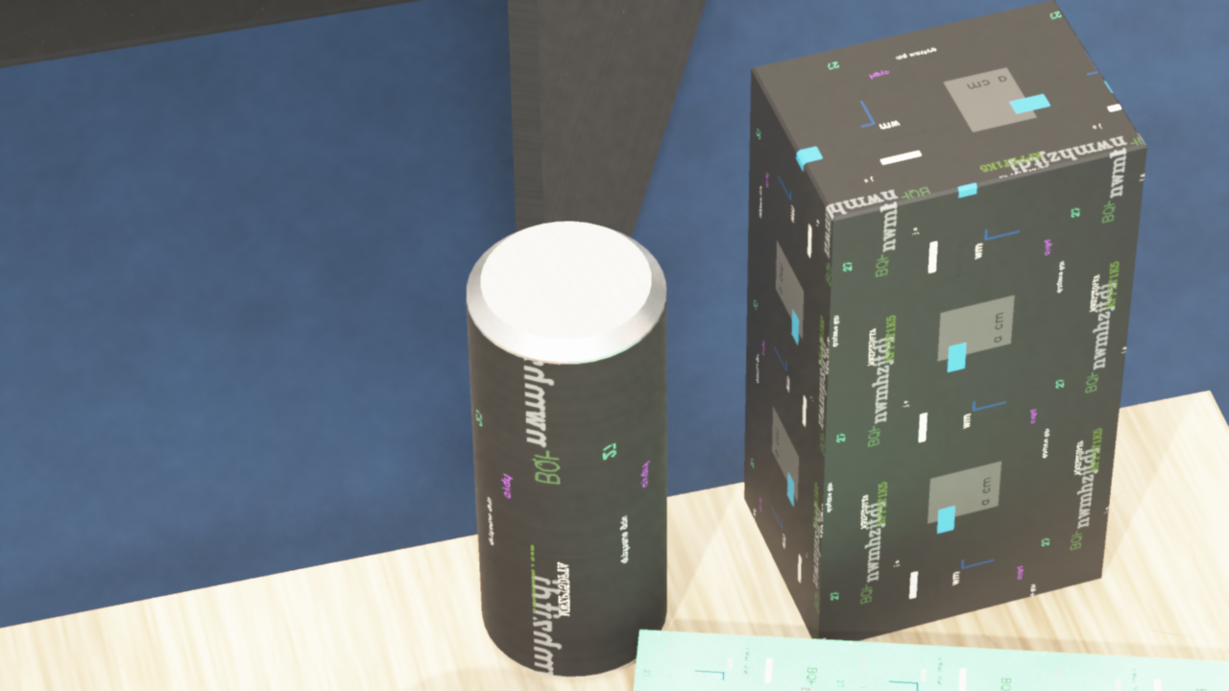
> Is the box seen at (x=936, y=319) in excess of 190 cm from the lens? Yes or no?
no
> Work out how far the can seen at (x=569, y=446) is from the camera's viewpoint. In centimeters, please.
around 112 cm
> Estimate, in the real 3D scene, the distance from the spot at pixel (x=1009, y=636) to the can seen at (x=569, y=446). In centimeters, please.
around 16 cm
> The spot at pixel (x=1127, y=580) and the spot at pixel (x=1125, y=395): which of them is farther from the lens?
the spot at pixel (x=1125, y=395)
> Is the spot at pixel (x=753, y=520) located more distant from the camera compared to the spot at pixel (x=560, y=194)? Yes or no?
no
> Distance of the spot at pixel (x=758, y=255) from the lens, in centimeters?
around 116 cm
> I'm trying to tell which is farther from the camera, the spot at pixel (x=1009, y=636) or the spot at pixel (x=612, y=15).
the spot at pixel (x=612, y=15)
